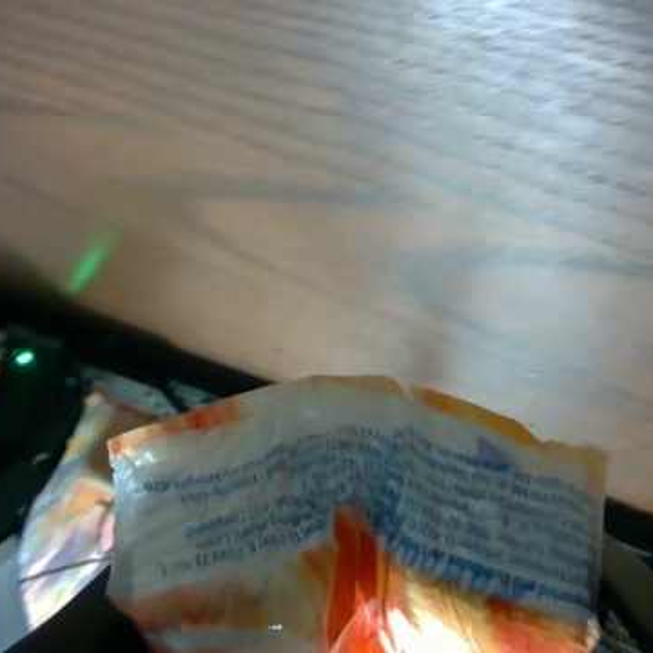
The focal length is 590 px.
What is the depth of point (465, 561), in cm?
6.9
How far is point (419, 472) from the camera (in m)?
0.072
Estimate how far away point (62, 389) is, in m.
0.398
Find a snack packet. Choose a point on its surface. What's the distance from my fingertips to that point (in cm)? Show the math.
Where the fingertips would meet: pixel (349, 540), depth ≈ 9.5 cm
Snack packet: pixel (352, 517), depth ≈ 7.1 cm
Forward = object depth − fingertip depth = 7.1 − 9.5 = -2.4 cm
Right of the fingertips ≈ 0.0 cm
Down from the fingertips ≈ -1.2 cm
Straight-line distance = √(forward² + right² + down²) = √((-2.4)² + 0.0² + (-1.2)²) = 2.7 cm
